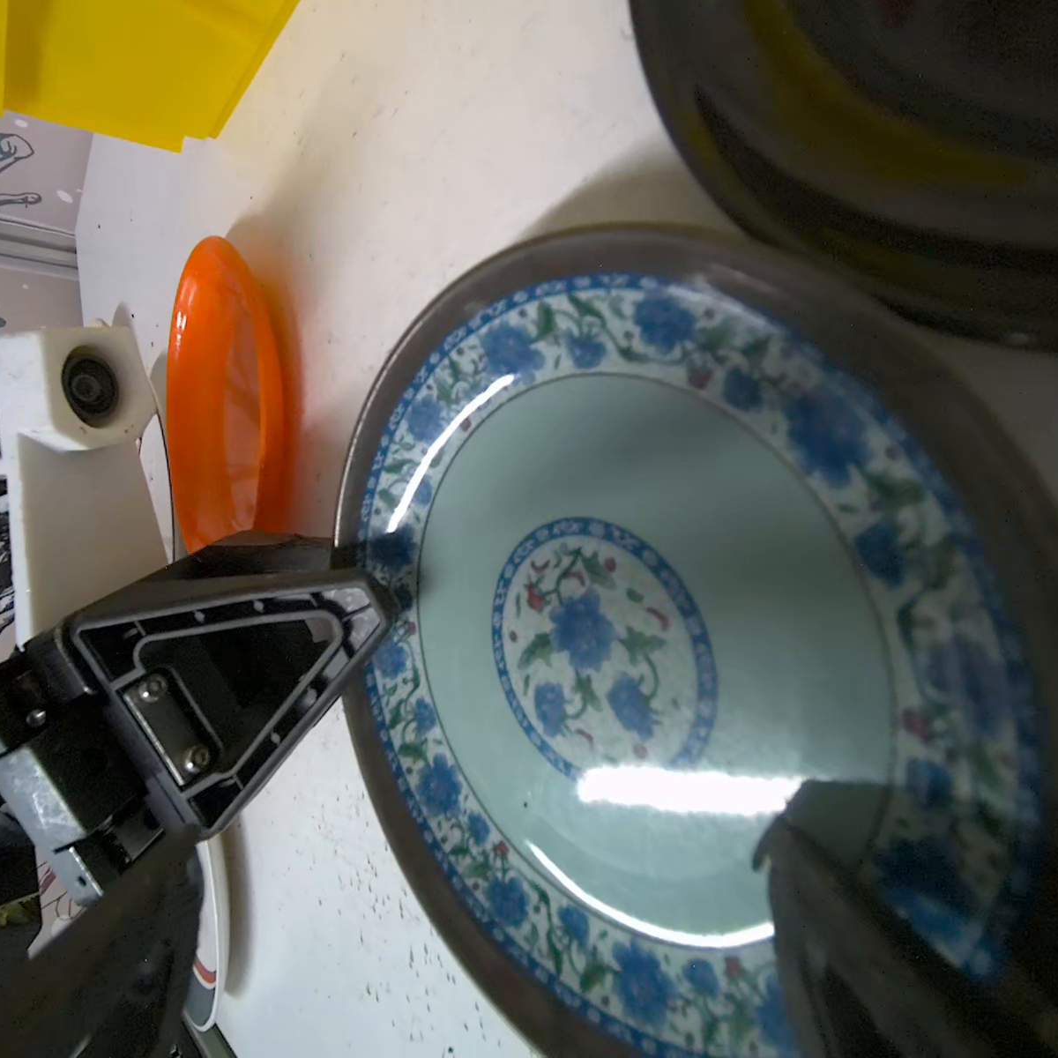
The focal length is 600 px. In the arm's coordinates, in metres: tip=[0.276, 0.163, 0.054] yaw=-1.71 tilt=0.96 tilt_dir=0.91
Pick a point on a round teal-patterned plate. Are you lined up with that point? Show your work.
Round teal-patterned plate: pixel (675, 548)
Spot straight below the gripper: (636, 789)
Offset right in the picture ≈ 0.010 m
Offset up in the picture ≈ 0.046 m
Picture right, in the arm's axes = (cos(yaw), sin(yaw)) = (cos(-1.71), sin(-1.71)) = (-0.139, -0.990)
Picture up, in the arm's axes = (-sin(yaw), cos(yaw)) = (0.990, -0.139)
Move = offset right × picture right + offset up × picture up = 0.010 × (-0.139, -0.990) + 0.046 × (0.990, -0.139) = (0.044, -0.016) m
New position = tip + move = (0.276, 0.163) + (0.044, -0.016) = (0.320, 0.147) m
Length of the move = √(0.044² + (-0.016)²) = 0.047 m
Lined up (within 0.02 m)? 0.047 ≥ 0.02, so no
